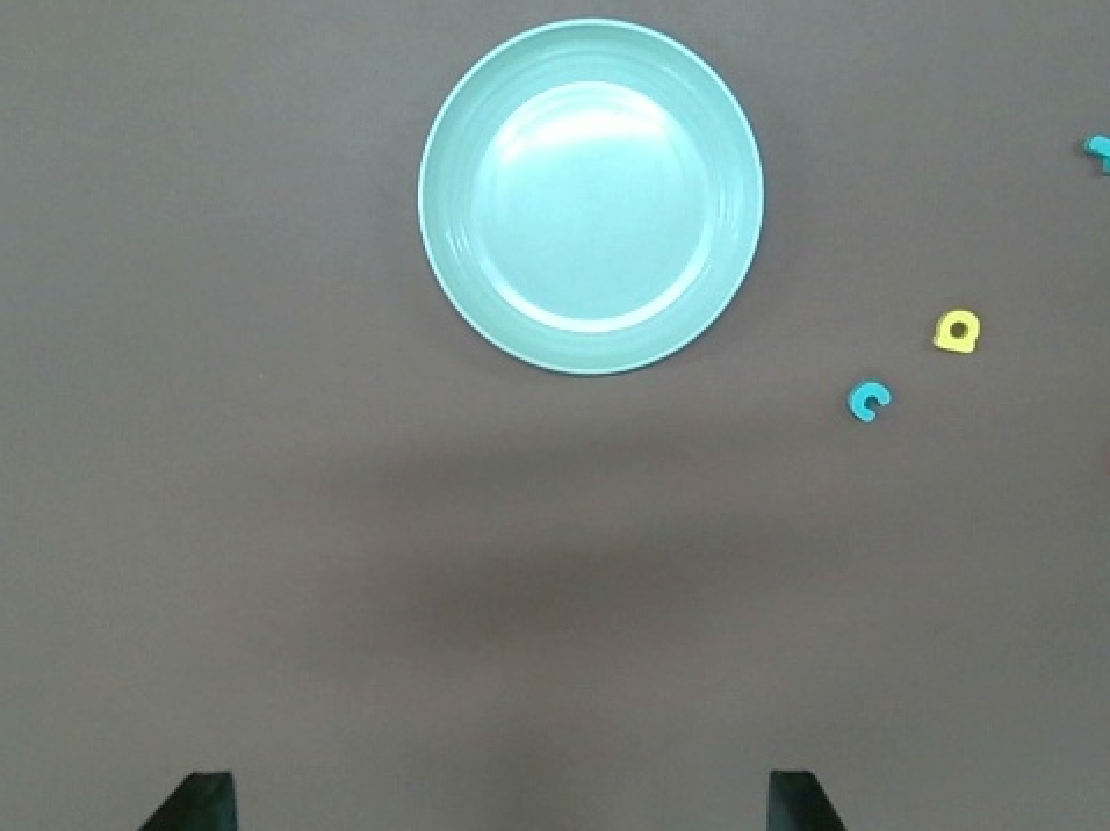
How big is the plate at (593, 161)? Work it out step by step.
Actual size ≈ 19.5 cm
Edge pixels: (467, 319), (714, 72)
Size in the image = √((714 − 467)² + (319 − 72)²) = 349 px
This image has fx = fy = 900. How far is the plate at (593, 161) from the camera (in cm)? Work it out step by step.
Distance = focal length × actual size ÷ size in the image = 900 × 19.5 ÷ 349 = 50.3 cm
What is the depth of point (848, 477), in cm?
57.9
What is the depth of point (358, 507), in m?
0.585
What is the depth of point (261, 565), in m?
0.595
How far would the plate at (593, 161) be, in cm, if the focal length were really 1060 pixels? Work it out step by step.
Distance = focal length × actual size ÷ size in the image = 1060 × 19.5 ÷ 349 = 59.2 cm
